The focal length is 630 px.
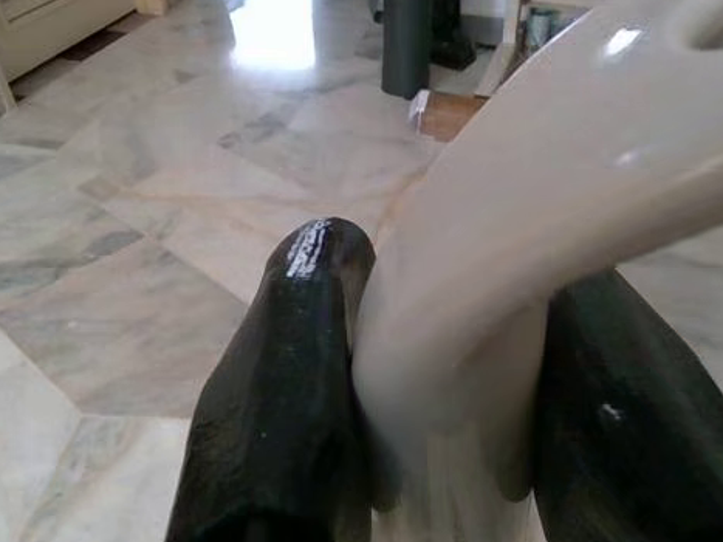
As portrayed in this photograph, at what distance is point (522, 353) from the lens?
2.47 inches

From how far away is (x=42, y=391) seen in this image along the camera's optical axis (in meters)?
0.927

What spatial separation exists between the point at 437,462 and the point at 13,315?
1.133 m

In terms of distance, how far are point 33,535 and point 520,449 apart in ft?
2.897

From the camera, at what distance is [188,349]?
38.55 inches

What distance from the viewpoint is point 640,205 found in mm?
70

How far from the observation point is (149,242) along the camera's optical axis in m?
1.171

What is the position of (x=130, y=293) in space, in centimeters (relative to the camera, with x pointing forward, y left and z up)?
(107.1, 39.7, -3.8)

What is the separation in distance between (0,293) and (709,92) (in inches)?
47.53

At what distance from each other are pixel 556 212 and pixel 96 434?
923 mm

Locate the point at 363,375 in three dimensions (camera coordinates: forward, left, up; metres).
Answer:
(0.064, 0.000, -0.010)

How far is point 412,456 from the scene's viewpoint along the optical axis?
67 mm

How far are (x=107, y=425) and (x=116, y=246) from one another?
1.286 feet

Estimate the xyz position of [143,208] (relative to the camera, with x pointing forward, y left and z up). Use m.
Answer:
(1.247, 0.441, 0.127)

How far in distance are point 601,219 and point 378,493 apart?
0.040m

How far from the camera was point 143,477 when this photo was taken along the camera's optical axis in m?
0.832

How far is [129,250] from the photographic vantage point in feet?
3.782

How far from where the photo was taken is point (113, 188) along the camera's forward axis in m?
1.297
